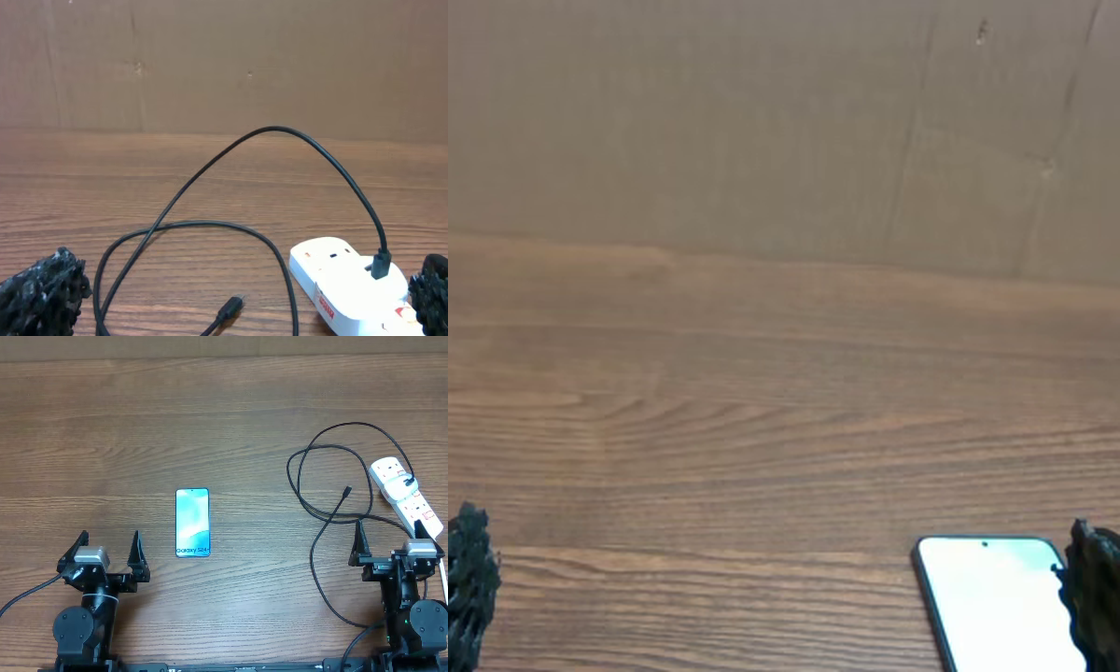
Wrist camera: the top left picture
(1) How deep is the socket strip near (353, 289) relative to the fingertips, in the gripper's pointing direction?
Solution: Still 11cm.
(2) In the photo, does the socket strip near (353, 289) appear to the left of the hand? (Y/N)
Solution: N
